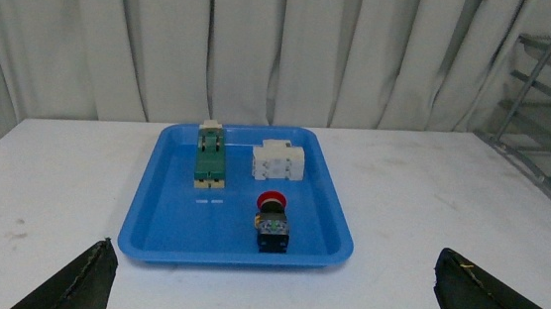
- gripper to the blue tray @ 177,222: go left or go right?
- Left.
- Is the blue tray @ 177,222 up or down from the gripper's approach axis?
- Down.
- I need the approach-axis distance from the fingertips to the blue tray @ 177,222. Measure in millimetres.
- About 326 millimeters.
